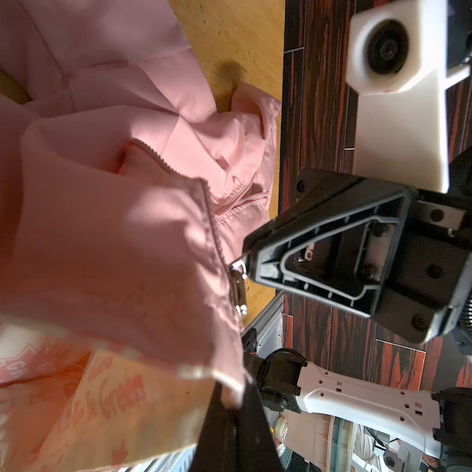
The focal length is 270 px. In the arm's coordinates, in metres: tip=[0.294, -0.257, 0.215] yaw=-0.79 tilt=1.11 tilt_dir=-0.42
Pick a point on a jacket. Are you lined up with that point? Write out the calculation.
Jacket: pixel (232, 395)
Going straight down, the gripper lands at: (2, 310)
Error right in the picture ~ -0.013 m (measured in the arm's xy plane; from this camera angle, the point appears right of the landing spot)
Error up in the picture ~ 0.012 m (measured in the arm's xy plane; from this camera angle, the point appears below the landing spot)
Picture right, in the arm's axes = (cos(yaw), sin(yaw)) = (cos(-0.79), sin(-0.79)) = (0.704, -0.710)
Picture up, in the arm's axes = (-sin(yaw), cos(yaw)) = (0.710, 0.704)
Move = error right * picture right + error up * picture up = -0.013 * (0.704, -0.710) + 0.012 * (0.710, 0.704) = (-0.001, 0.018) m
New position = tip + move = (0.294, -0.257) + (-0.001, 0.018) = (0.293, -0.239) m
Length of the move = sqrt((-0.001)**2 + 0.018**2) = 0.018 m
Lined up (within 0.02 m)? 0.018 < 0.02, so yes
